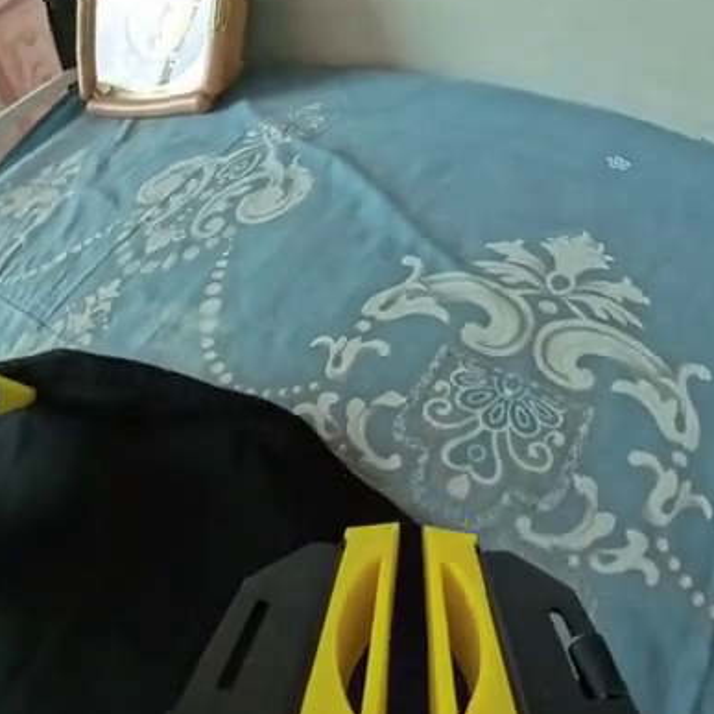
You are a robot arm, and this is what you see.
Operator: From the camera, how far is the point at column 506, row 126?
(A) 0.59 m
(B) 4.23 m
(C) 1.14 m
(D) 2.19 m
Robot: (A) 0.59 m
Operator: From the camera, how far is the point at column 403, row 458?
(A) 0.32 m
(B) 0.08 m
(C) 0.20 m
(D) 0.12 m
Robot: (A) 0.32 m
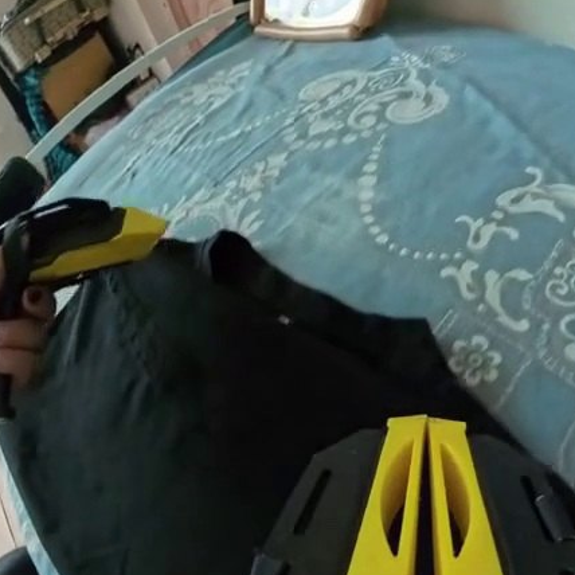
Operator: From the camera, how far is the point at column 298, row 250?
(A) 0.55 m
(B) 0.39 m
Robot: (B) 0.39 m
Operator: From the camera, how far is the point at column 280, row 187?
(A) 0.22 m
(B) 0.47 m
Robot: (B) 0.47 m
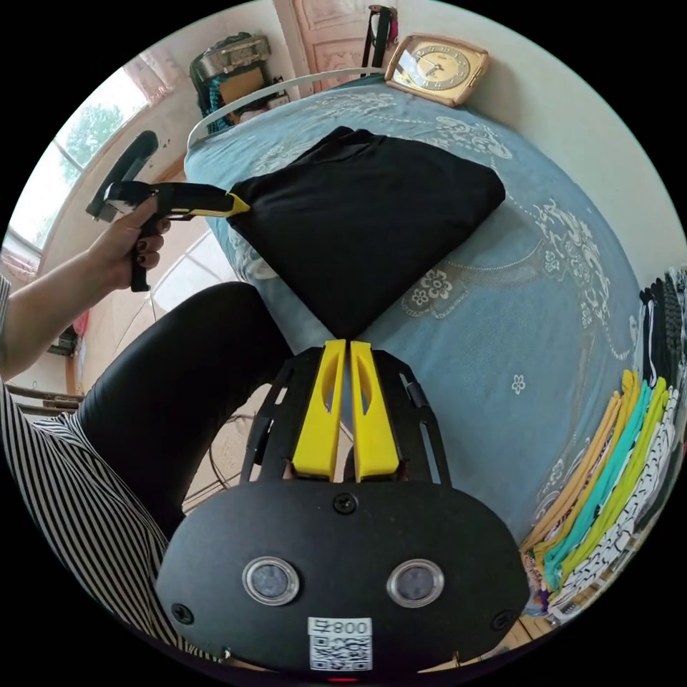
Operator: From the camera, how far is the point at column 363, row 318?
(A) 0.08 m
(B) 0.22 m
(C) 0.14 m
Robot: (B) 0.22 m
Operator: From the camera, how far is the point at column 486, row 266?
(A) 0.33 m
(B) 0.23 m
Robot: (B) 0.23 m
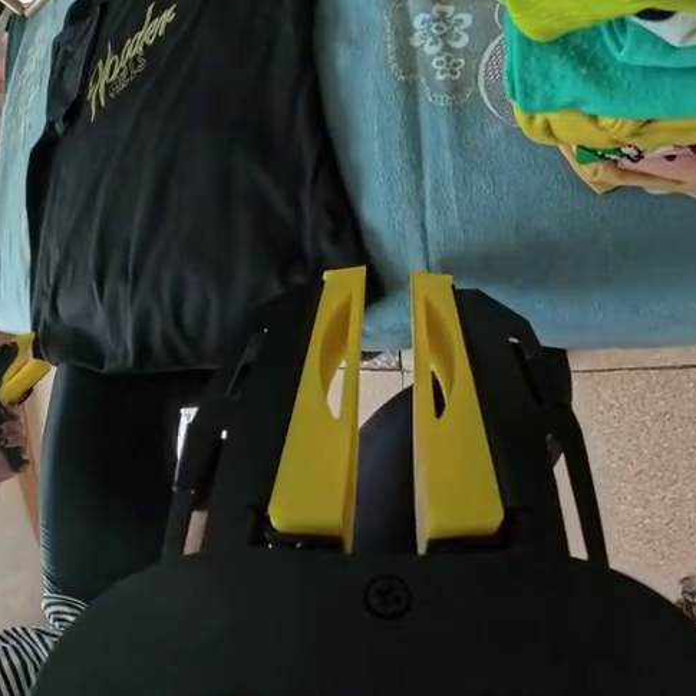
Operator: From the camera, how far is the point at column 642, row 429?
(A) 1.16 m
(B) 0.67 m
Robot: (B) 0.67 m
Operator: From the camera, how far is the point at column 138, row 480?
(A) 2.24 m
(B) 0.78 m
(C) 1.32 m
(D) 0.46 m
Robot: (D) 0.46 m
